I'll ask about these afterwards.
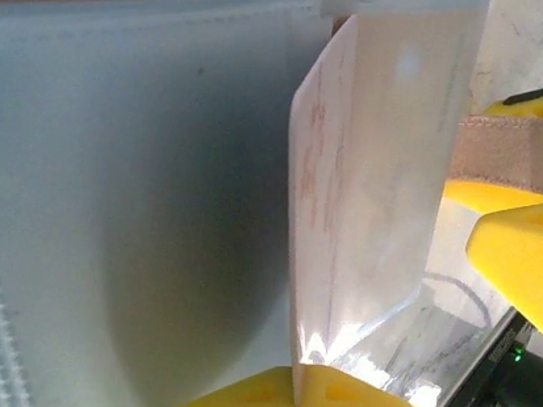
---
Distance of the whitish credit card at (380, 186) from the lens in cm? 12.1cm
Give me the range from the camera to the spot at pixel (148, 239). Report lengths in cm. 8.3cm
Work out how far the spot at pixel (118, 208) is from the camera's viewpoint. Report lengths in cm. 7.7cm
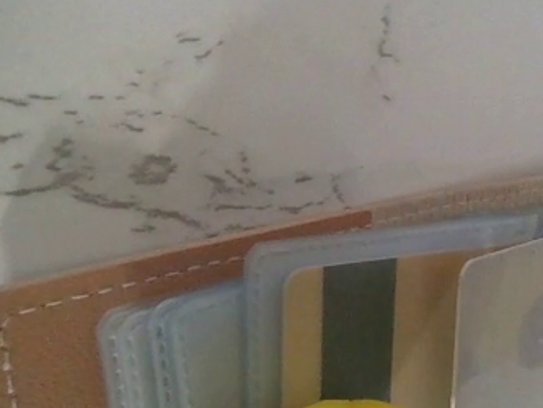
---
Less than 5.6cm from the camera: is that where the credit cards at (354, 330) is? No
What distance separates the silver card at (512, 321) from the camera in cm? 11.0cm
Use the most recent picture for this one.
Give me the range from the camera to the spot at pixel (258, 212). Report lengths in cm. 9.4cm
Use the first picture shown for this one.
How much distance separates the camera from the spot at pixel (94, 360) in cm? 8.4cm
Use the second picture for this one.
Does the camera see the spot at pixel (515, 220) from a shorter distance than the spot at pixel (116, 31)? No
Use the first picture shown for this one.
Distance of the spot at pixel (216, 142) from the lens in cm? 8.6cm
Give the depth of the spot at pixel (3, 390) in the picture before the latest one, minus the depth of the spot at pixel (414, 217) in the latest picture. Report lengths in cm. -3.6cm
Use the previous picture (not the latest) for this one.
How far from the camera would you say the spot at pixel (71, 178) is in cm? 7.0cm
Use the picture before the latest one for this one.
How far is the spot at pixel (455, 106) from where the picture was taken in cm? 14.0cm
